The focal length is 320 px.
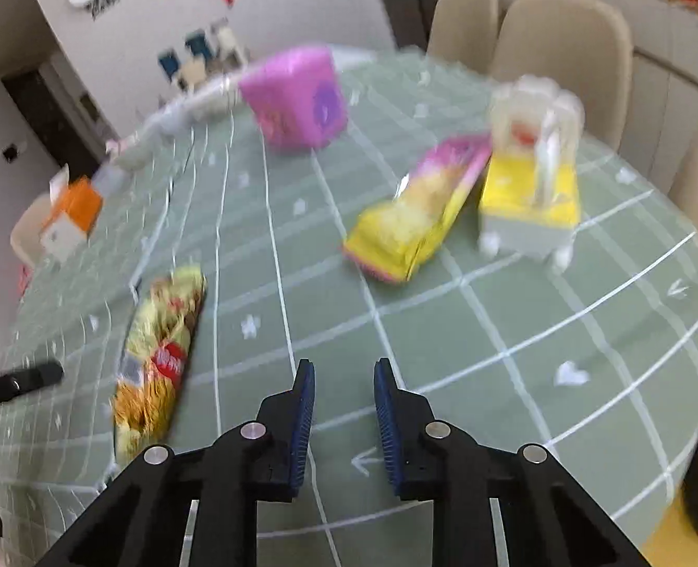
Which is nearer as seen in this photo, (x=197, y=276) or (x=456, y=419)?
(x=456, y=419)

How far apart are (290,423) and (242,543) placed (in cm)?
4.2

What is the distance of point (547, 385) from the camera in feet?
0.382

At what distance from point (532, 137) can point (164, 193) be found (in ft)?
1.359

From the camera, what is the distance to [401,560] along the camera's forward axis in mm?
91

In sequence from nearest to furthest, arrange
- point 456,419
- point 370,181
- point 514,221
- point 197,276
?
point 456,419
point 514,221
point 197,276
point 370,181

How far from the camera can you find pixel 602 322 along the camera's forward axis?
12.2 cm

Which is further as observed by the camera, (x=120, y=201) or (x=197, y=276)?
(x=120, y=201)

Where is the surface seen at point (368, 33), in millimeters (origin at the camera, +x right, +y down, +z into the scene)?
(127, -1552, 1550)

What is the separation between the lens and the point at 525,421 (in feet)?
0.364

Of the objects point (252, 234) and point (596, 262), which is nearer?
point (596, 262)

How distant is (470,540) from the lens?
0.138 ft

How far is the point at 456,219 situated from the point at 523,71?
77.6 centimetres

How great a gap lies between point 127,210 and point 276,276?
1.173 feet

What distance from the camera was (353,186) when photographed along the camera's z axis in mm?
240

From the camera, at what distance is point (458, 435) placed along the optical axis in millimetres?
73

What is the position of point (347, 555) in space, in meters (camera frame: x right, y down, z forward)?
(0.000, 0.111, 0.097)

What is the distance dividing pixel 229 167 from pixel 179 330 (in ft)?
0.758

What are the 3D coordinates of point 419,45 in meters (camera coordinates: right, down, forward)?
(0.393, -1.310, 1.388)

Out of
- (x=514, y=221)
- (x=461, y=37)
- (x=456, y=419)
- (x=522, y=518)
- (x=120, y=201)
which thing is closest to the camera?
(x=522, y=518)

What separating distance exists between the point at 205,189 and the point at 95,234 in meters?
0.267

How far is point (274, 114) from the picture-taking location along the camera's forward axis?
26.8cm

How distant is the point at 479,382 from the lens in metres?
0.128
